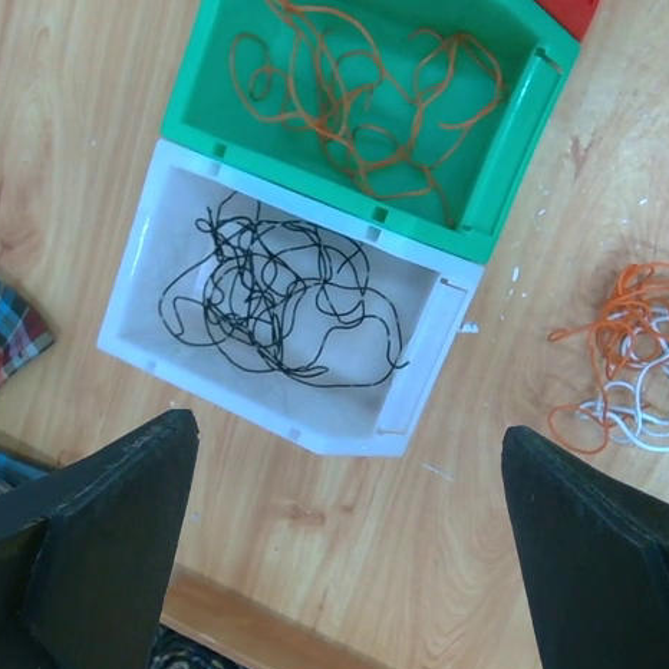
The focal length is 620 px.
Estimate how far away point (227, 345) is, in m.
0.39
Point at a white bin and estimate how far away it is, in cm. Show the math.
Pixel: (336, 419)
Edges: (126, 250), (436, 374)
Span in the image = √((436 - 126)² + (374 - 250)²) = 334 px
True span ≈ 18.3 cm
Distance = focal length × true span / span in the image = 620 × 18.3 / 334 = 34.0 cm
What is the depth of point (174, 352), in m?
0.35
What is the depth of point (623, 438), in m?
0.37
